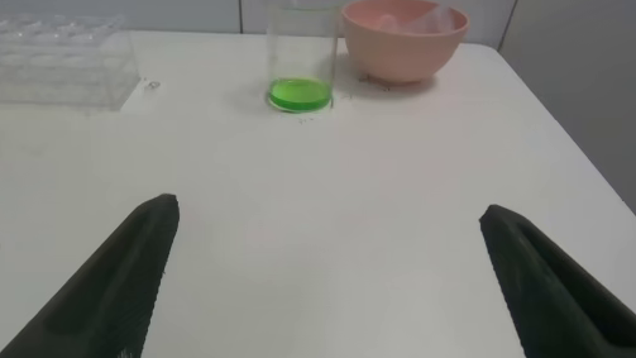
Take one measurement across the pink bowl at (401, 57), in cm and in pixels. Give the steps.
Physical span ≈ 12.6 cm
Edge pixels: (347, 41), (460, 41)
Span in pixels = 460 - 347 = 113 px
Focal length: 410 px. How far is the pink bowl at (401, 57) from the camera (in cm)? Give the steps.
Distance from the camera = focal length * physical span / span in pixels = 410 * 12.6 / 113 = 45.7 cm
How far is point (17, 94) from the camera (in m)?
0.463
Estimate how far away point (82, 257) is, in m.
0.292
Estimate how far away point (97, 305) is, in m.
0.081
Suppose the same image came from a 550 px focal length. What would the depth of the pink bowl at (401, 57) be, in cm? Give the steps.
Distance from the camera = focal length * physical span / span in pixels = 550 * 12.6 / 113 = 61.3 cm
